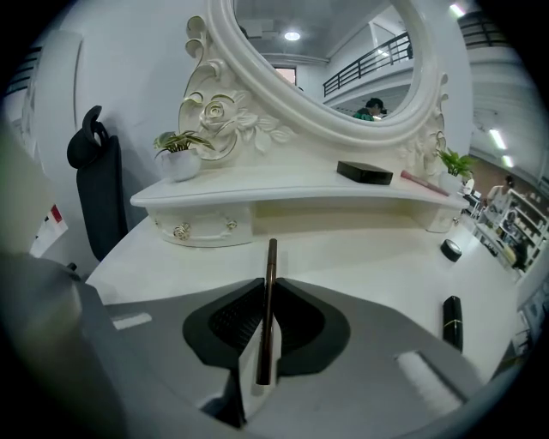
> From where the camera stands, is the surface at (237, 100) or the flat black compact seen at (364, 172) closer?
The flat black compact seen at (364, 172)
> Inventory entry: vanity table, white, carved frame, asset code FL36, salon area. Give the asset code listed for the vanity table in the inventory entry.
FL36
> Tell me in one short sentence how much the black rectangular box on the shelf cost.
I can't tell the price of the black box from the photo.
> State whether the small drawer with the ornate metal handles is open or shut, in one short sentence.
The drawer is shut.
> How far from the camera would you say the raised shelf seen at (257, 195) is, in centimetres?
13.1 cm
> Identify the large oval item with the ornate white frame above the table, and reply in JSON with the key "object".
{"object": "mirror"}
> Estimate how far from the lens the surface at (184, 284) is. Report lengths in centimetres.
12.9 cm
